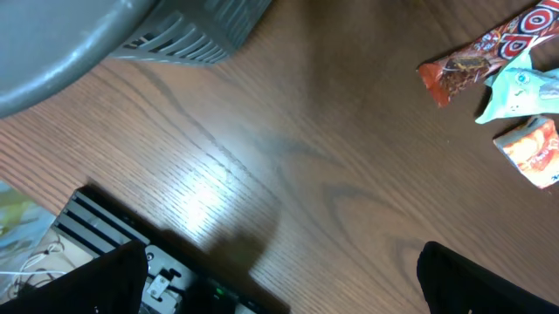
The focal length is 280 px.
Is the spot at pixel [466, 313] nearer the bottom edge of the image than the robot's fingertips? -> yes
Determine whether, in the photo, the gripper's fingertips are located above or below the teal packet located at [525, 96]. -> below
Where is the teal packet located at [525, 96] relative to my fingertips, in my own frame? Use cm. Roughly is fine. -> 25 cm right, 0 cm up, 21 cm forward
